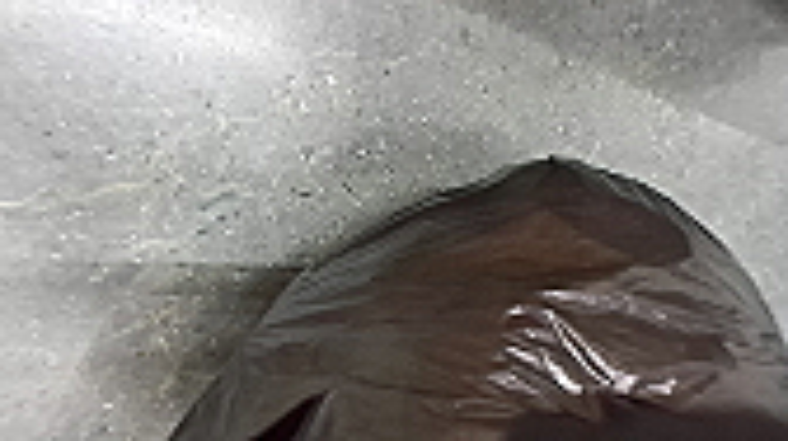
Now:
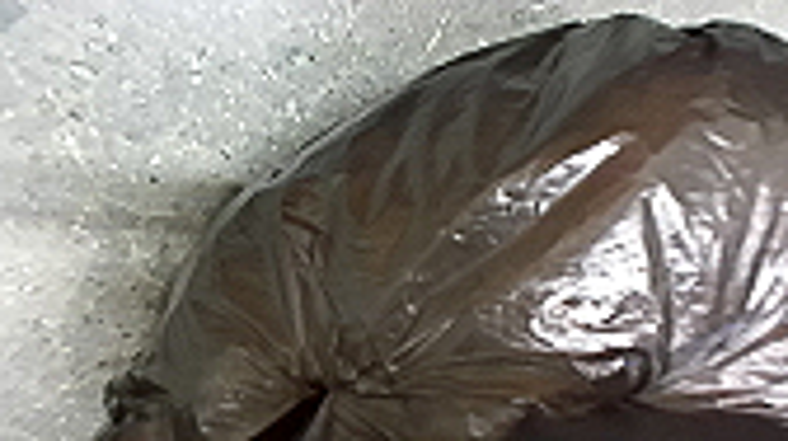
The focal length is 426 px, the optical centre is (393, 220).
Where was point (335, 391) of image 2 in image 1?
out of view
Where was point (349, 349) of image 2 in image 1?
out of view
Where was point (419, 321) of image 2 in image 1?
out of view
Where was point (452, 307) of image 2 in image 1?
out of view
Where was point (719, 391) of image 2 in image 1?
out of view
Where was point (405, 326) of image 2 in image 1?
out of view
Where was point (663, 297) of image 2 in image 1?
out of view
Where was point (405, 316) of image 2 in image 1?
out of view
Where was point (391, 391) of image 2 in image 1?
out of view
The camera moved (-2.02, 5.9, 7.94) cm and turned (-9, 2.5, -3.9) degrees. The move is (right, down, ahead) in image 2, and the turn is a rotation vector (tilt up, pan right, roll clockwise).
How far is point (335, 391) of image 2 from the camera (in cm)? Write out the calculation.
Match in image 1: out of view, so can't triangulate
Estimated depth ≈ 12.4 cm
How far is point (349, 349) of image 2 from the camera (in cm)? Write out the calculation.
Match in image 1: out of view, so can't triangulate
Estimated depth ≈ 12.2 cm
